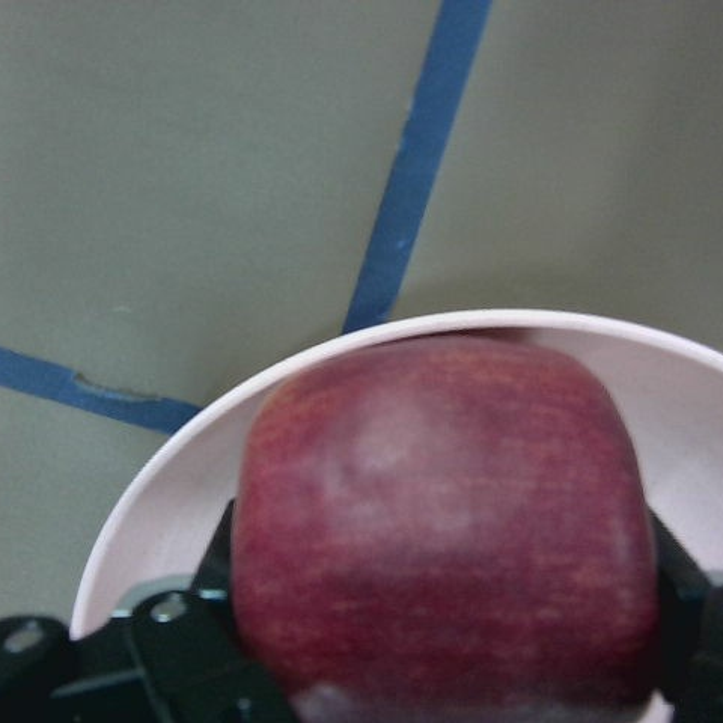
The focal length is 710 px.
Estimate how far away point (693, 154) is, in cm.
15.0
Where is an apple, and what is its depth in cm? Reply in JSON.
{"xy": [443, 561], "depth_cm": 11.1}
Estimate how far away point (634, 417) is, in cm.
15.6
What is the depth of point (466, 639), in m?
0.110
